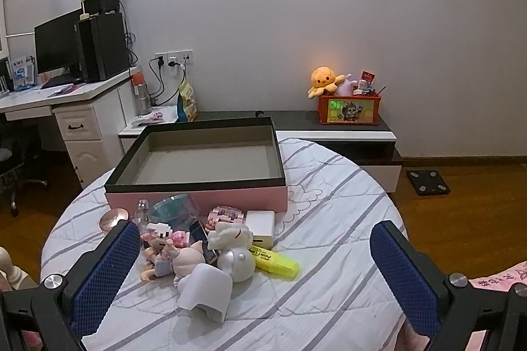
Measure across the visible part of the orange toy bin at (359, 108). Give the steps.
Real size ≈ 14.8 cm
Opposite edges: (348, 124), (349, 96)
Size in pixels = √((349 - 348)² + (124 - 96)²) = 28 px
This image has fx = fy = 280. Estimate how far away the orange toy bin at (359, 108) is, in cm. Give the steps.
Depth = focal length · real size / size in pixels = 280 · 14.8 / 28 = 148.0 cm
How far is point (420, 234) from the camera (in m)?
1.16
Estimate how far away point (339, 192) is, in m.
0.43
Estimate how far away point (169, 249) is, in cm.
29.0
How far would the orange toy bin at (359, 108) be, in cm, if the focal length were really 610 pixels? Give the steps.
Depth = focal length · real size / size in pixels = 610 · 14.8 / 28 = 322.4 cm
